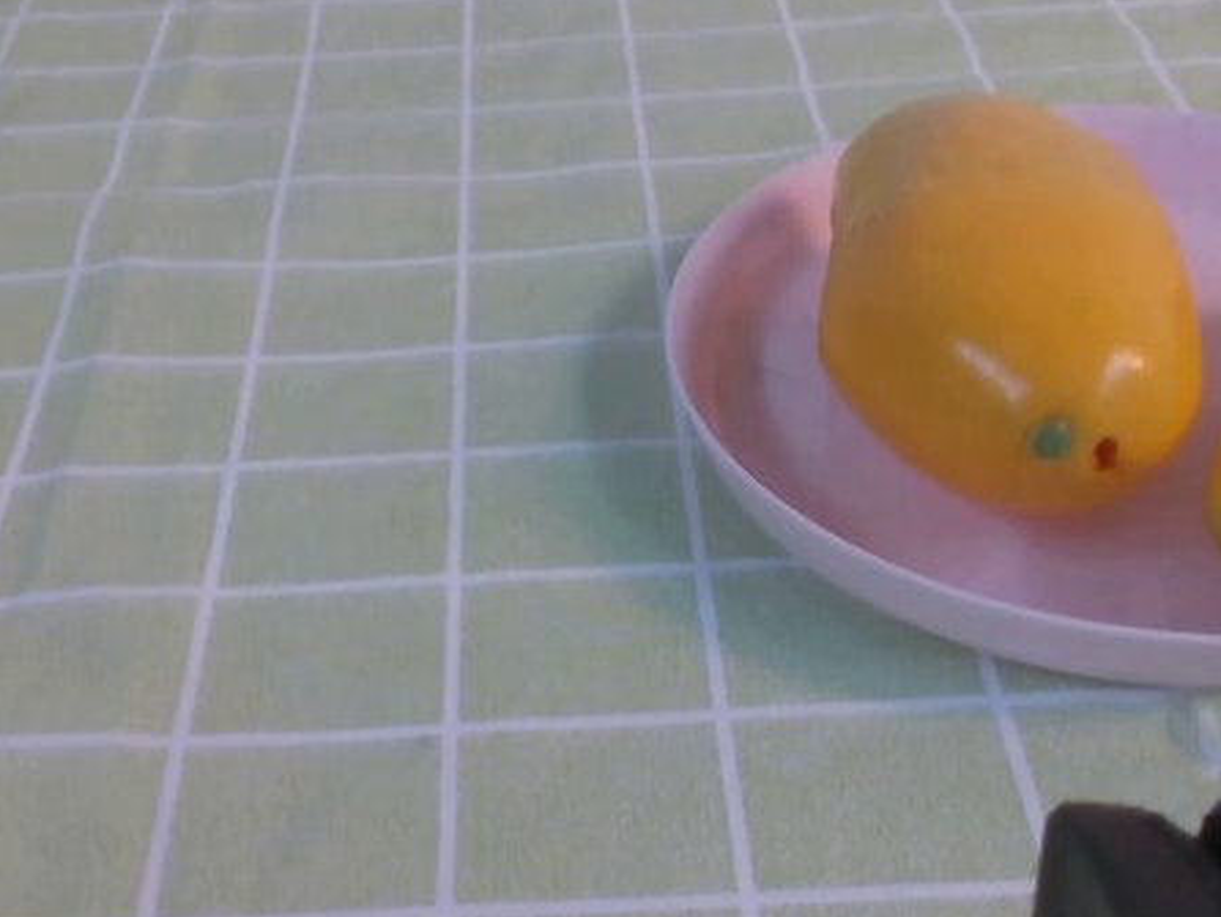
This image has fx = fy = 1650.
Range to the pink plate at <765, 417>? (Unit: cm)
35.5 cm

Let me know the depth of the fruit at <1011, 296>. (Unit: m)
0.289 m

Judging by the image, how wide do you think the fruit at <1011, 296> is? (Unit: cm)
6.7 cm

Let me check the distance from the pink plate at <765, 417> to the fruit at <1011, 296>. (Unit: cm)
7.5 cm

